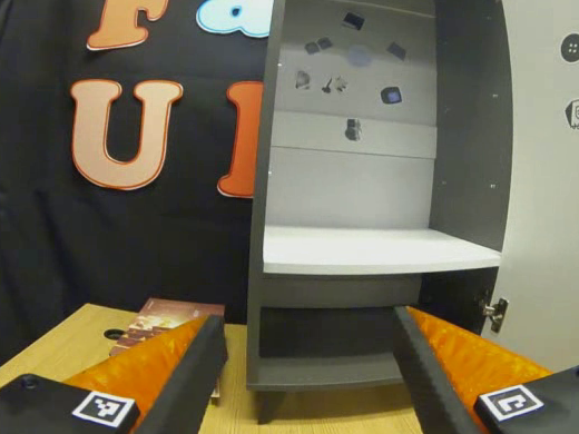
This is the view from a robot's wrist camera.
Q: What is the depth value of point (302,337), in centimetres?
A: 28.2 centimetres from the camera.
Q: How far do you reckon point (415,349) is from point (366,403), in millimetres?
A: Around 206 millimetres.
